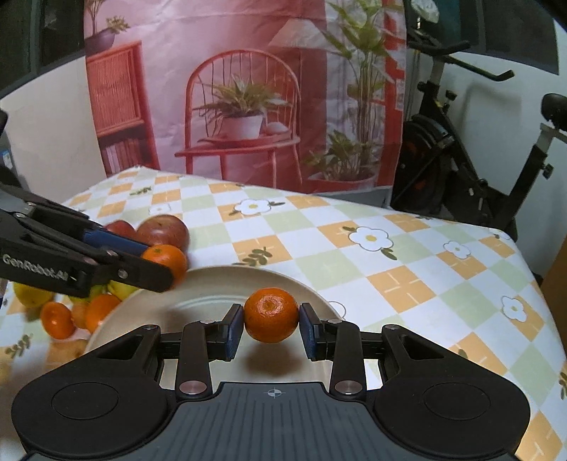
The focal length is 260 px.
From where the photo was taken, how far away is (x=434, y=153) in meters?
0.94

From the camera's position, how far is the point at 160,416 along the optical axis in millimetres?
44

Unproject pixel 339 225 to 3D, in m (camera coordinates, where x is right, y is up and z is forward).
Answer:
(0.090, 0.030, 0.347)

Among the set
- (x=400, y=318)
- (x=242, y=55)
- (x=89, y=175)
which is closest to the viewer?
(x=400, y=318)

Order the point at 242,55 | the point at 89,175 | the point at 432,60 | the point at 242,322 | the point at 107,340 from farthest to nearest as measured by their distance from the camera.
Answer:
the point at 89,175, the point at 432,60, the point at 242,55, the point at 107,340, the point at 242,322

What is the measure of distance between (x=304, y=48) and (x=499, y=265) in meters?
0.91

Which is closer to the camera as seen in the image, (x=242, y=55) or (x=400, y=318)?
(x=400, y=318)

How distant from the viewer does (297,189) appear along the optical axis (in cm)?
107.1

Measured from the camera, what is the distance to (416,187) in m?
1.13

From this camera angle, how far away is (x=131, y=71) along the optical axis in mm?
630

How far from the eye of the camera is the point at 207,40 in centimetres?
65.2

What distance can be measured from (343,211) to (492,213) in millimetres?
800

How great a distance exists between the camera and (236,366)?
178 millimetres

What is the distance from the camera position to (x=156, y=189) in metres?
0.49

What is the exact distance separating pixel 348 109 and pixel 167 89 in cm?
68.8

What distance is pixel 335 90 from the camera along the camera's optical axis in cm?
87.1

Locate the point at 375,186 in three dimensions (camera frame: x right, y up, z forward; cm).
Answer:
(48.6, 29.1, 116.5)

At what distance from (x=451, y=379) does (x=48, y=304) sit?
0.982ft

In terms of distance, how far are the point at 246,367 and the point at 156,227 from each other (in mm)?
162

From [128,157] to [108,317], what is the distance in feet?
2.64

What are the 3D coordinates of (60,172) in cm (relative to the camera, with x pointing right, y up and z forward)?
(-104.5, 37.3, 95.3)

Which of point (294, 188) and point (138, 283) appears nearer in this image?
point (138, 283)

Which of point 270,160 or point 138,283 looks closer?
point 138,283
